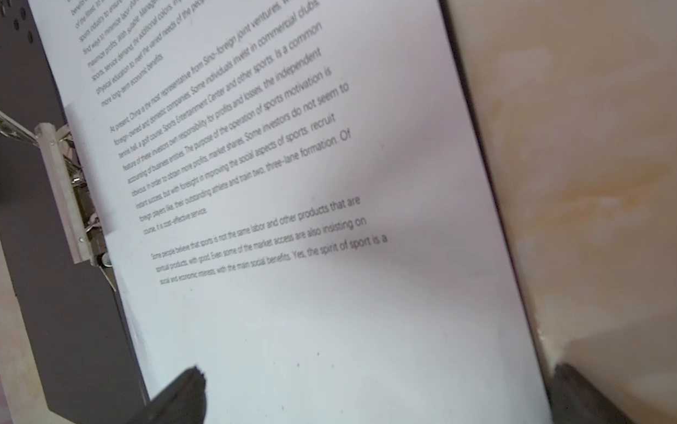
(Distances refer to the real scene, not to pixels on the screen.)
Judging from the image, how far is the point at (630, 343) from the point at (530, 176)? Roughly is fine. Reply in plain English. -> Around 0.04 metres.
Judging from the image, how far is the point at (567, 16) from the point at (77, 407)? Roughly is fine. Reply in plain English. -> Around 0.43 metres.
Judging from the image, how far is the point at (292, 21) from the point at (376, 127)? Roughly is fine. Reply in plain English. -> Around 0.04 metres.
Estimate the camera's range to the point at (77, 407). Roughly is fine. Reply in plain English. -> That's 0.35 metres.
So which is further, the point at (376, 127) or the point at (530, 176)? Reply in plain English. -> The point at (376, 127) is further away.
